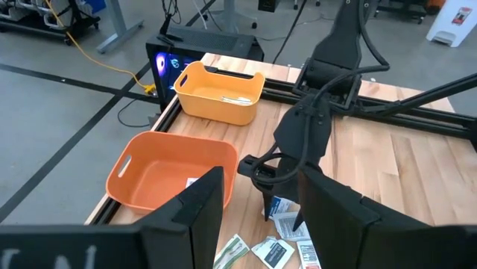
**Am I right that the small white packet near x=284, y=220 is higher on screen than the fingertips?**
No.

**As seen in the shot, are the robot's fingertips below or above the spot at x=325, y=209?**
Above.

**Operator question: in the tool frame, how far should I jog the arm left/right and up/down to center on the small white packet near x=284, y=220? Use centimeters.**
Right 7 cm and down 23 cm.

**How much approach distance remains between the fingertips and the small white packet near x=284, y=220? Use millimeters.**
256 mm.

